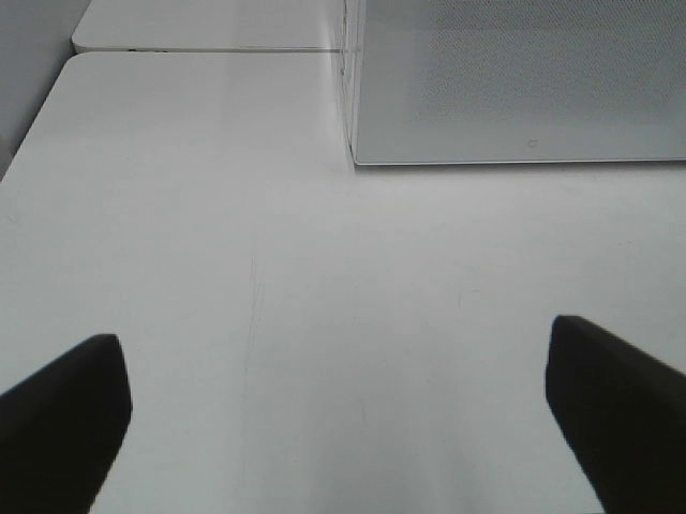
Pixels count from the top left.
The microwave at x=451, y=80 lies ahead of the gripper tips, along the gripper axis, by 37.3 cm.
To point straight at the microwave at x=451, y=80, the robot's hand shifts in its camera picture up.
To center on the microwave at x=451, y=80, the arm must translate right.
